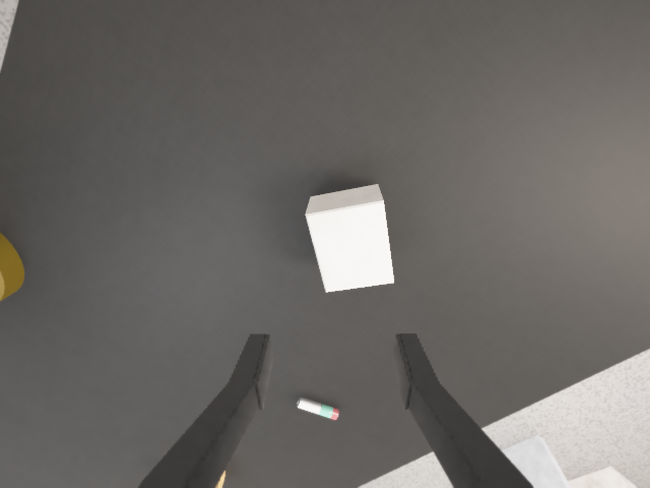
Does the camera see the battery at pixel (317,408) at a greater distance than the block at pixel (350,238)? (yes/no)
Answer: yes
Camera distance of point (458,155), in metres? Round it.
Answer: Approximately 0.19 metres.
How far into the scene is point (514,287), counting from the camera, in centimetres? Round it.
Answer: It's roughly 23 centimetres from the lens.
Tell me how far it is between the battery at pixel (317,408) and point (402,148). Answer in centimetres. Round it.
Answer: About 26 centimetres apart.
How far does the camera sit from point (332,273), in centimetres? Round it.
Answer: About 20 centimetres from the camera.
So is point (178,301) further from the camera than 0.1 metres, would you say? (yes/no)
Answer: yes
